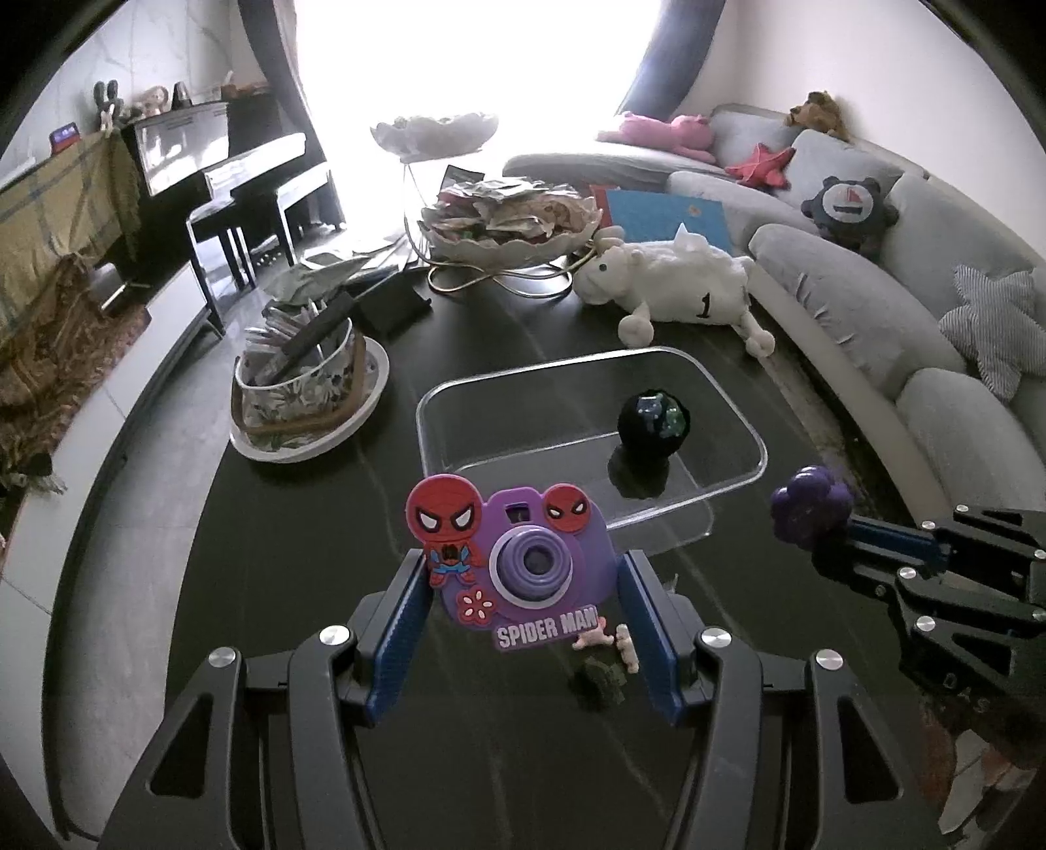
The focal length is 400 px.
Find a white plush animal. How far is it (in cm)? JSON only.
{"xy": [684, 278], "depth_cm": 47.7}
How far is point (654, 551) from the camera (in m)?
0.308
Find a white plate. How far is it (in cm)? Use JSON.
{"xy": [285, 456], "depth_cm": 34.8}
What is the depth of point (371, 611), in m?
0.085
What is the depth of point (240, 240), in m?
1.420
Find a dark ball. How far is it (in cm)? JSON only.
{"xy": [652, 420], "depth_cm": 32.4}
